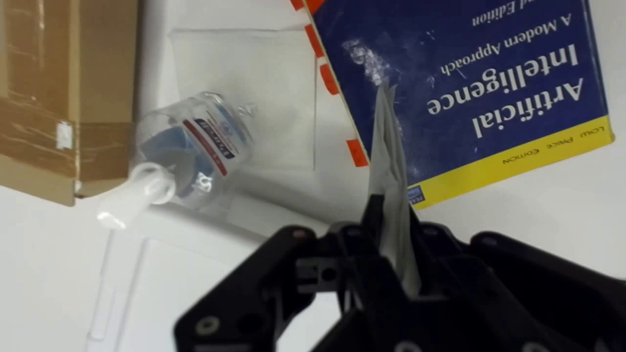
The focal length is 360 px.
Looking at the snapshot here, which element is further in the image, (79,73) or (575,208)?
(575,208)

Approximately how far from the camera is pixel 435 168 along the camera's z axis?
0.293 meters

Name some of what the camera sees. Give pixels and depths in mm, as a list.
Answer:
- flat white sheet [274,73]: 314 mm
- tissue [389,161]: 159 mm

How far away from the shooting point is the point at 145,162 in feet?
0.665

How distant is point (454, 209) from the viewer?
1.147 ft

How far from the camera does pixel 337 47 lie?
0.264m

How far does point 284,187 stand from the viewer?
13.91 inches

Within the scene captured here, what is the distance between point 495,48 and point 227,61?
21.4 centimetres

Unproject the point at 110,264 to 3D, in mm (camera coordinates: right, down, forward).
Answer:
(-142, 61, 248)

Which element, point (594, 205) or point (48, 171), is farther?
point (594, 205)

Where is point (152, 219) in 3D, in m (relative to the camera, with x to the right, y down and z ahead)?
(-0.108, 0.029, 0.238)

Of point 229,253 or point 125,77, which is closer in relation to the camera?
point 229,253

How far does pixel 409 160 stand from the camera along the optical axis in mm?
292

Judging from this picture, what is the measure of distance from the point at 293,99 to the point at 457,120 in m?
0.139

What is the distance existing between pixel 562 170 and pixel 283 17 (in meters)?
0.285

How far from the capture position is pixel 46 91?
0.272m

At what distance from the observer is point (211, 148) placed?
25.1 cm

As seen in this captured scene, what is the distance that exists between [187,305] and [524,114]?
0.289m
